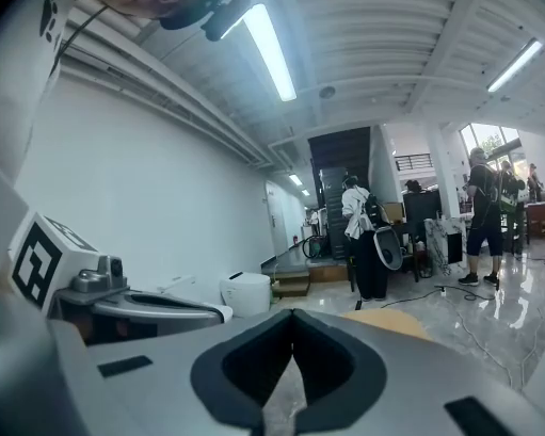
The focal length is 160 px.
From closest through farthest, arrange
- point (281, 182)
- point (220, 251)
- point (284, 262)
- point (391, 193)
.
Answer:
point (220, 251) < point (391, 193) < point (284, 262) < point (281, 182)

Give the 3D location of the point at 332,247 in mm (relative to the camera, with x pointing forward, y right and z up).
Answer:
(2615, 1029, -511)

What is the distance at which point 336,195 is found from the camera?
2605 millimetres

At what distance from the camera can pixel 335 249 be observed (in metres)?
2.590

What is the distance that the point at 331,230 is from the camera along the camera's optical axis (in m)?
2.631

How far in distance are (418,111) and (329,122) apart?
5.226 ft

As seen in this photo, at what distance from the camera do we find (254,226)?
311.5 centimetres

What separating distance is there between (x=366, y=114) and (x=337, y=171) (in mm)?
1082

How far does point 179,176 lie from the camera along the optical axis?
1.691 metres

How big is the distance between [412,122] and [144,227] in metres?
4.022

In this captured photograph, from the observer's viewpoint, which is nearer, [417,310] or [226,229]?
[417,310]

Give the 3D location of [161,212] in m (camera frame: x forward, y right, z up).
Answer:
(1.420, -1.065, 0.067)

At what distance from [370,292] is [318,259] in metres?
1.374

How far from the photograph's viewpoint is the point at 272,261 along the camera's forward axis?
3.532 meters

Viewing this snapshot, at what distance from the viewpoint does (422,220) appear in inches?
78.89

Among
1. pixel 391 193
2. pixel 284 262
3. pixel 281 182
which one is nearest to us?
pixel 391 193

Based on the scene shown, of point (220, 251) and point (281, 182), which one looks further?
point (281, 182)

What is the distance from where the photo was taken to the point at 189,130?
1894 millimetres

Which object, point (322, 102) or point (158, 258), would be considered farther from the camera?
point (322, 102)

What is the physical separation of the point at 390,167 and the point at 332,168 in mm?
1027

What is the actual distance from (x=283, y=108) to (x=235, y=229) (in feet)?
6.569

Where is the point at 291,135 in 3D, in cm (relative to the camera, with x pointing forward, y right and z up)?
(268.6, 31.1, 145.2)

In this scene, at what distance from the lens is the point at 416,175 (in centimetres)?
515.0
